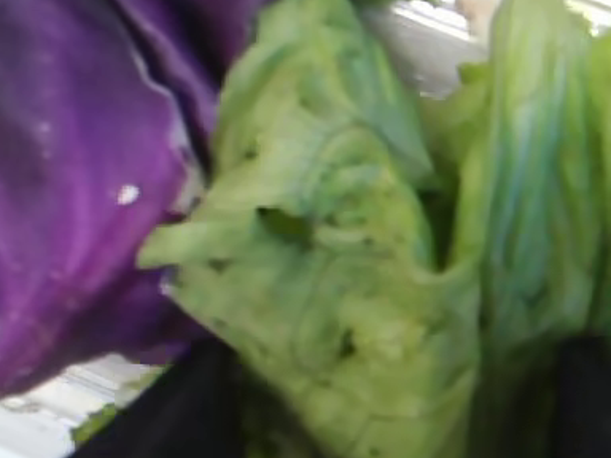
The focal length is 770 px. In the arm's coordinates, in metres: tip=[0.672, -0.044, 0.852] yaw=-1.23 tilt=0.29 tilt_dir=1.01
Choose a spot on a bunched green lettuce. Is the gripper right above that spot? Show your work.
Bunched green lettuce: at (411, 291)
Spot straight below the gripper: (397, 402)
Offset right in the image ≈ 0.005 m
Offset up in the image ≈ 0.024 m
Image right, in the arm's axes = (cos(yaw), sin(yaw)) = (cos(-1.23), sin(-1.23)) = (0.334, -0.942)
Image up, in the arm's axes = (-sin(yaw), cos(yaw)) = (0.942, 0.334)
Move = offset right × image right + offset up × image up = 0.005 × (0.334, -0.942) + 0.024 × (0.942, 0.334) = (0.024, 0.003) m
Goal = tip + move = (0.672, -0.044) + (0.024, 0.003) = (0.696, -0.041) m
Distance to move = √(0.024² + 0.003²) = 0.024 m
Lined up (within 0.02 m)? 0.024 ≥ 0.02, so no
